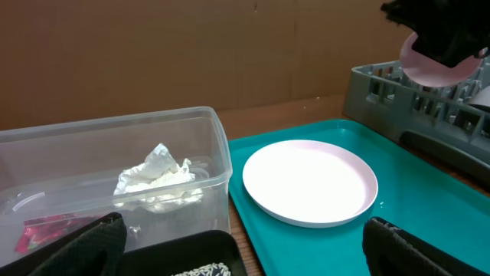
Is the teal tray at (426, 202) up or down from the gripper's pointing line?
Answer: Shift down.
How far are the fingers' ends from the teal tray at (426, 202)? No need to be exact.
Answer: The gap is 34 centimeters.
